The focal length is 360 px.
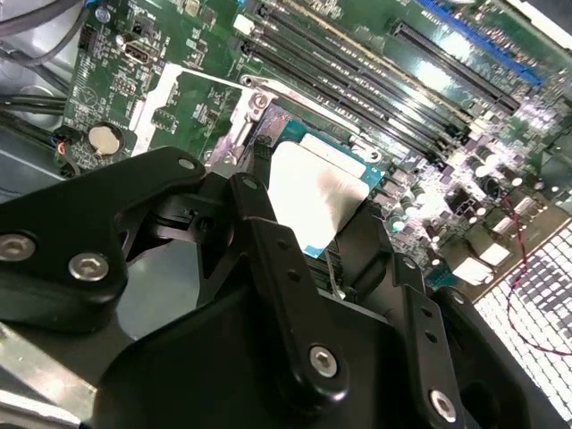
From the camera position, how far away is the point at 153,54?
0.680 ft

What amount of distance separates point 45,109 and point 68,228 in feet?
0.726

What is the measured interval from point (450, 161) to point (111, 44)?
0.218 metres

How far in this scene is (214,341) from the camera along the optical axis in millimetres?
64

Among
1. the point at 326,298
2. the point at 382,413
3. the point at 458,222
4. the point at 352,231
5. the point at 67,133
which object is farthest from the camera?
the point at 458,222

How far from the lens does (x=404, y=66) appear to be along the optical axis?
206 mm

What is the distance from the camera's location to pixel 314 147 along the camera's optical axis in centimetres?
13.8

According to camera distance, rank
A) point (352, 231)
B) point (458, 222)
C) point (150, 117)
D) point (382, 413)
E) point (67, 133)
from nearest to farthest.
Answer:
point (382, 413), point (352, 231), point (150, 117), point (67, 133), point (458, 222)

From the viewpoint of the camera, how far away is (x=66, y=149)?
0.233 meters

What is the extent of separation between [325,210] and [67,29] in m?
0.198

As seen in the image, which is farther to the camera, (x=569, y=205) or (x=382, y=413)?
(x=569, y=205)

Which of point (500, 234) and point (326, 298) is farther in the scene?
point (500, 234)

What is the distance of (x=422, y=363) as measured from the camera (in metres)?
0.073

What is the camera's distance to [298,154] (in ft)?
0.450

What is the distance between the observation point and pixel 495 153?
0.743 ft

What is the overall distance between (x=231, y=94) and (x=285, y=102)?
0.033m

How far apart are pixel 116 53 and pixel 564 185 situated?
28.8cm

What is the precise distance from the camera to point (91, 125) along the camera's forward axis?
0.232 metres

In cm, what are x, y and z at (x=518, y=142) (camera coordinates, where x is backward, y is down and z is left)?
(-22.8, -4.6, -15.2)

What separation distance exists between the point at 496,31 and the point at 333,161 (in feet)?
0.340

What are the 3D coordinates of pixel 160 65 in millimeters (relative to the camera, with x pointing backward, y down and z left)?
(-211, -88, 74)

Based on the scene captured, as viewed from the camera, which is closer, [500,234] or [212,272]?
[212,272]

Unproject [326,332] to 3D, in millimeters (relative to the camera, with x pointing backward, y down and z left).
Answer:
(-68, 23, -8)
